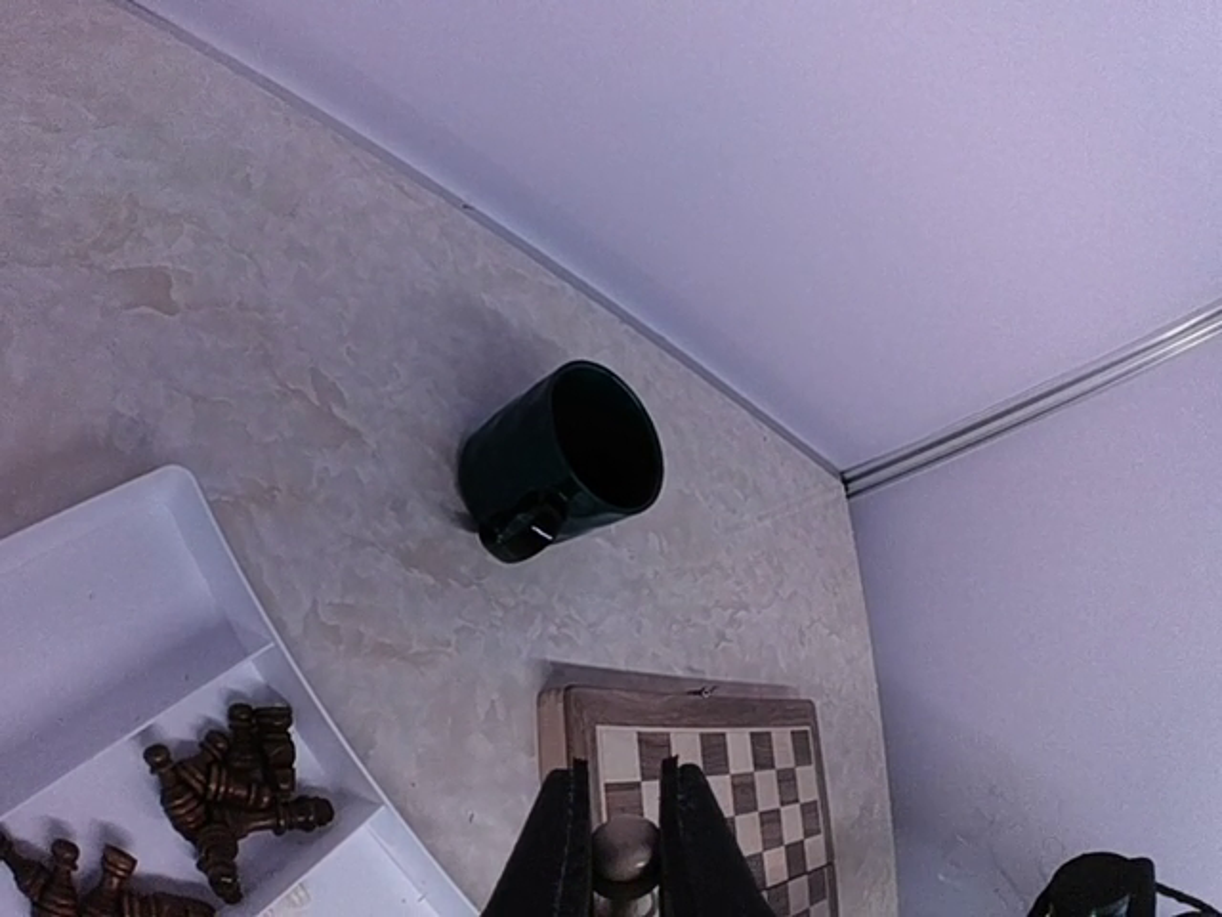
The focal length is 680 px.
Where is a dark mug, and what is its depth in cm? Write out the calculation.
Pixel: (587, 444)
Edges: (464, 502), (648, 417)
Size in pixels = sqrt((648 - 464)**2 + (502 - 417)**2) = 203 px
True size ~ 11.6 cm
Depth = focal length * true size / size in pixels = 680 * 11.6 / 203 = 38.9 cm
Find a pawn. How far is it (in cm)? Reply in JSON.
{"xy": [111, 879], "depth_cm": 16.0}
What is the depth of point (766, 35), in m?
0.388
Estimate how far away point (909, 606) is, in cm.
79.8
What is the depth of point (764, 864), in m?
0.409
